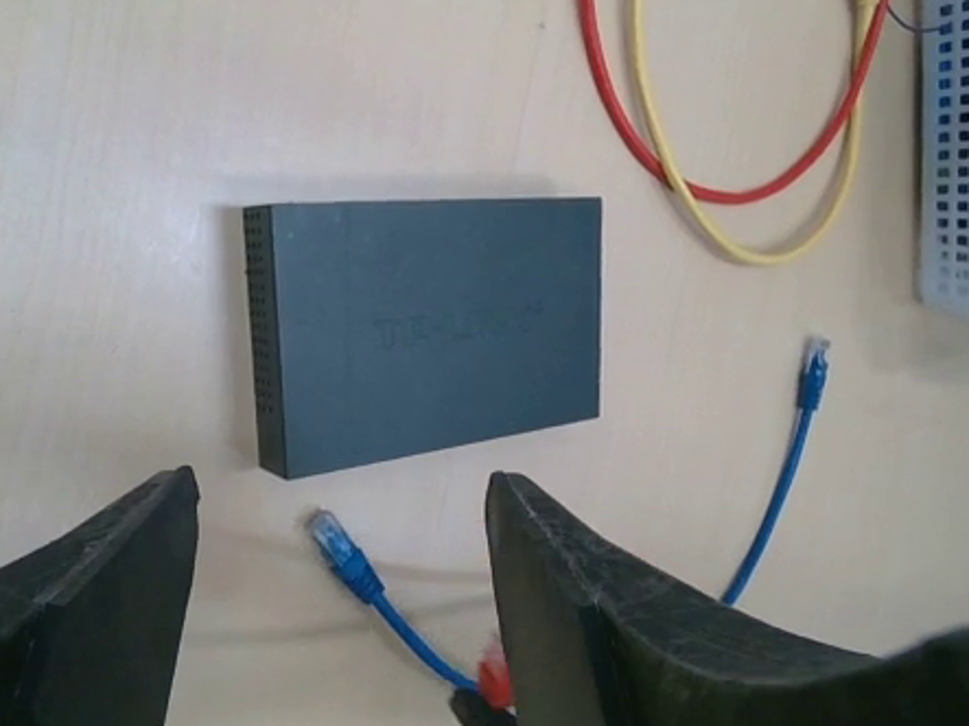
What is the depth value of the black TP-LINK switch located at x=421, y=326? 0.331m.
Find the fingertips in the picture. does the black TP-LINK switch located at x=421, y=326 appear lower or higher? Higher.
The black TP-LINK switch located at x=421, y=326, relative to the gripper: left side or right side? Right.
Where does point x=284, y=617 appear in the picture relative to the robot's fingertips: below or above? Below.
